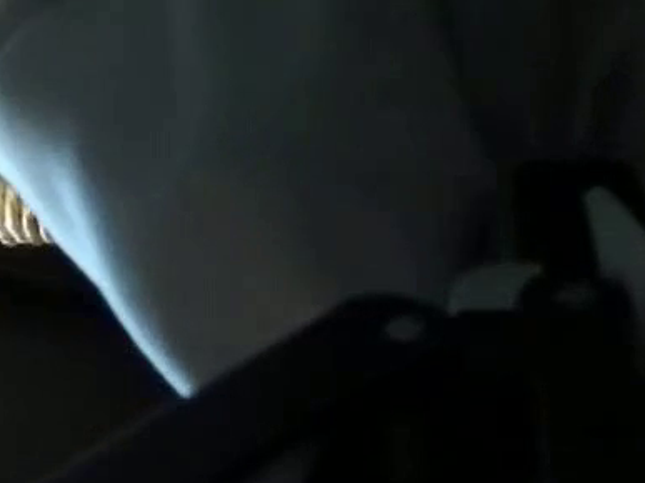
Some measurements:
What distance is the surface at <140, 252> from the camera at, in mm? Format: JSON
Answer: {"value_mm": 172}
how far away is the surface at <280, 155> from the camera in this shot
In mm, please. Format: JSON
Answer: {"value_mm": 163}
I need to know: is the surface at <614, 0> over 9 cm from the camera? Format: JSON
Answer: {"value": true}
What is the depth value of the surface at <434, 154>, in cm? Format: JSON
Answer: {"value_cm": 16.2}
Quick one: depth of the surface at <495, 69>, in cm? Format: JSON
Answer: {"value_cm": 16.6}
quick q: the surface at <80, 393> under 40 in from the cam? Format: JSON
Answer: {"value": false}
